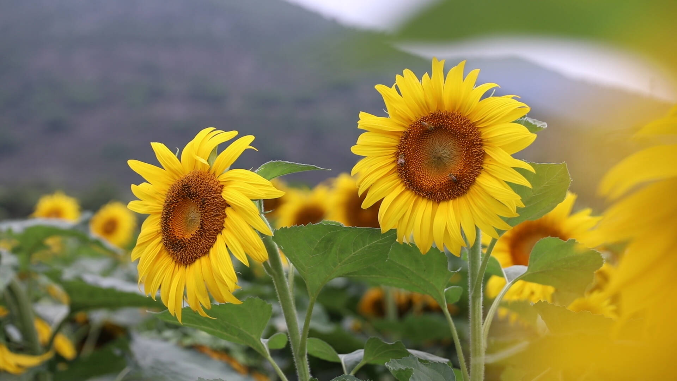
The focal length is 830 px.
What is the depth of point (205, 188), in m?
0.923
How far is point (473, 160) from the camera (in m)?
0.884
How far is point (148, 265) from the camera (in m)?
0.936
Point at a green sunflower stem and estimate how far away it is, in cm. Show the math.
Position in the image: (476, 308)
Endpoints: (476, 228), (476, 380)
Size in the image = 380 − 228 = 152 px
True size ≈ 17.0 cm
Distance from the camera = focal length × true size / size in the image = 830 × 17.0 / 152 = 92.8 cm
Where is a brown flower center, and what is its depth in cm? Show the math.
Position in the image: (192, 216)
Endpoints: (181, 264), (203, 171)
Size in the image = √((203 − 181)² + (264 − 171)²) = 96 px
True size ≈ 10.5 cm
Distance from the camera = focal length × true size / size in the image = 830 × 10.5 / 96 = 90.8 cm
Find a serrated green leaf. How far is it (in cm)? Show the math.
Position in the image: (332, 251)
Endpoints: (285, 253), (395, 241)
Size in the image = √((395 − 285)² + (253 − 241)²) = 111 px
True size ≈ 12.1 cm
Distance from the camera = focal length × true size / size in the image = 830 × 12.1 / 111 = 90.5 cm
